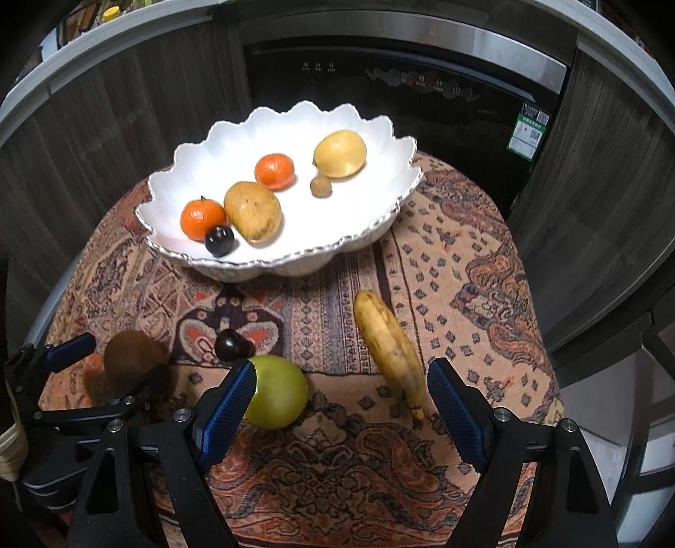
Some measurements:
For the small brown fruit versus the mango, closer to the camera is the mango.
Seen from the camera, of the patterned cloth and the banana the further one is the patterned cloth.
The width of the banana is 2.8 cm.
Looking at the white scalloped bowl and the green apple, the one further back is the white scalloped bowl.
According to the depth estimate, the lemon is 25.0 cm from the camera.
